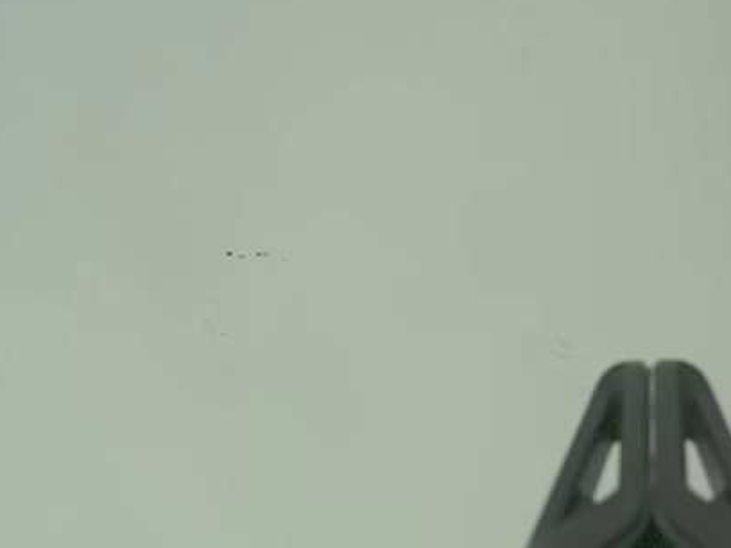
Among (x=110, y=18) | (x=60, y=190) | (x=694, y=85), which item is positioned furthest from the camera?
(x=60, y=190)

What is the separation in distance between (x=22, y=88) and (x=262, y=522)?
407 mm

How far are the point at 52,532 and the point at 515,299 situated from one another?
517 mm

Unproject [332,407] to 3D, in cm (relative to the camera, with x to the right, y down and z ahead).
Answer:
(-2.6, 11.7, 80.7)

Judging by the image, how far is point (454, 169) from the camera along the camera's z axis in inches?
26.26

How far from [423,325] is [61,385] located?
1.099 ft

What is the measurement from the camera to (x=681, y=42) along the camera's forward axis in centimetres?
56.2

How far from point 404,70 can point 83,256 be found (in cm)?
32.3

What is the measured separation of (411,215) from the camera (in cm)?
70.1

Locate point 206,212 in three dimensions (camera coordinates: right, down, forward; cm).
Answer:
(-11.5, -4.7, 75.3)

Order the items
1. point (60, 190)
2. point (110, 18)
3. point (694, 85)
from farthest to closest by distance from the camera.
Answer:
point (60, 190) → point (110, 18) → point (694, 85)

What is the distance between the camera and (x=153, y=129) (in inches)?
28.58

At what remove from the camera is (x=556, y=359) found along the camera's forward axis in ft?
2.392

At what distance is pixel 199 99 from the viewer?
70.1 cm

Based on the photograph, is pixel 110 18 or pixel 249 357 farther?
pixel 249 357

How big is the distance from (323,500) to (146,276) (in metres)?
0.245

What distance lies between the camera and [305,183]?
71.3 cm

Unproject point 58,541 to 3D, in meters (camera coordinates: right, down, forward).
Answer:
(-0.283, 0.258, 0.941)

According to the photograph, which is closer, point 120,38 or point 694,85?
point 694,85

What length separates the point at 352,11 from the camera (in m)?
0.628

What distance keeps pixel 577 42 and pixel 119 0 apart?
1.022 feet

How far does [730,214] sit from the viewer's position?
0.615 m
